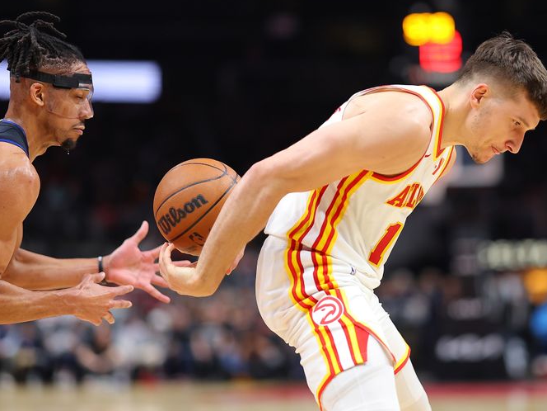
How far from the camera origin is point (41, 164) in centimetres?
1996

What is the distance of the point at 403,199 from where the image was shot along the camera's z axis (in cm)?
353

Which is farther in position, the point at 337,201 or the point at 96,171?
the point at 96,171

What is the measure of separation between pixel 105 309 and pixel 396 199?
51.9 inches

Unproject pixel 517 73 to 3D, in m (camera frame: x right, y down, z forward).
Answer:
(0.95, -0.51, 3.39)

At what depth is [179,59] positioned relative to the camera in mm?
23087

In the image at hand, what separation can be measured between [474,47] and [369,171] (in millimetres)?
15748

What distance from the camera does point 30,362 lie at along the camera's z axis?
14.5 metres

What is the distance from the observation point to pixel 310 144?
3167 millimetres

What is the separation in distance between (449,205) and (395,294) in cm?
632

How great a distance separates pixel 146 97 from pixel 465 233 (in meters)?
8.41

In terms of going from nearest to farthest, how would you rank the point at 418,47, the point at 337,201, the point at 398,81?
the point at 337,201
the point at 418,47
the point at 398,81

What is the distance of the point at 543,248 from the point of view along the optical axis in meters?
20.8

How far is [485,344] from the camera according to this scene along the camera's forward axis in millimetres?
14300

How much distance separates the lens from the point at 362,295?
3.47 m

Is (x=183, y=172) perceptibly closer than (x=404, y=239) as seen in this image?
Yes

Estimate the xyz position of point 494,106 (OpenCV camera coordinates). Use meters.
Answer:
(0.87, -0.39, 3.45)

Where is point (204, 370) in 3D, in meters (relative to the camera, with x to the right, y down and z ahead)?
(-1.18, 2.82, 14.92)

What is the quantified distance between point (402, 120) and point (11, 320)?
6.01ft

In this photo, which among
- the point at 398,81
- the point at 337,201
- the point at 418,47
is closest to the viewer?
the point at 337,201

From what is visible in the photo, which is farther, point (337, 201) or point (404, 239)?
point (404, 239)

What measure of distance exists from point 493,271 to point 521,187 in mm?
2557

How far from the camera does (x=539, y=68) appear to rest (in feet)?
11.3
